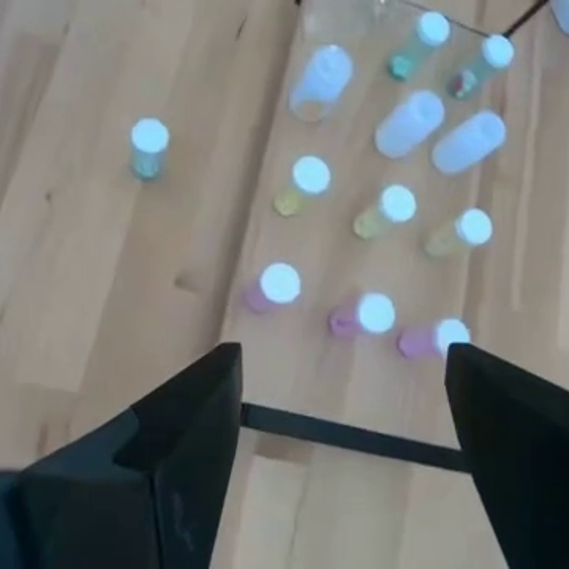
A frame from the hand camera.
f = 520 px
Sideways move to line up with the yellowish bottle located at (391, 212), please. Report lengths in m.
0.060 meters to the right
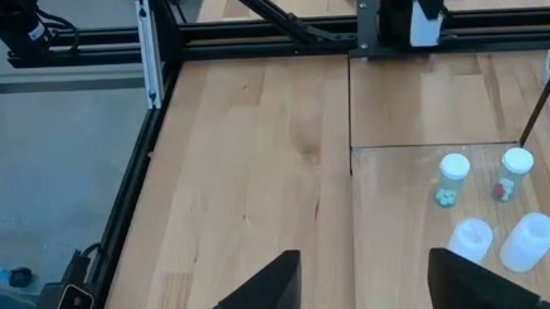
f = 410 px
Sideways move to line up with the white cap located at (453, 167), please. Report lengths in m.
0.105 meters to the right
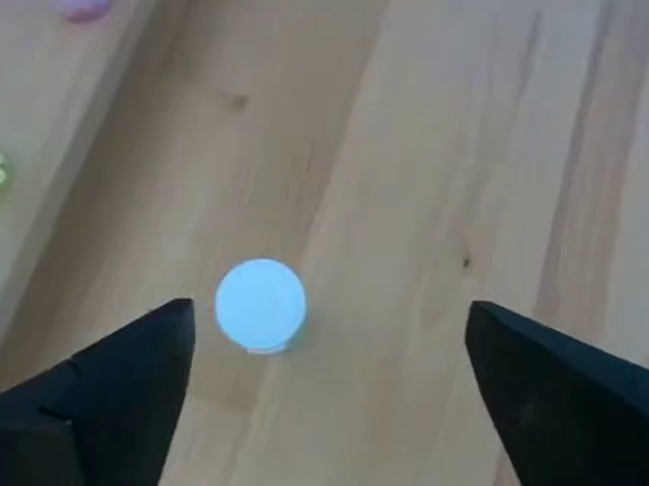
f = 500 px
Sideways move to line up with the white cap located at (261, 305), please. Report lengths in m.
0.017 meters to the left
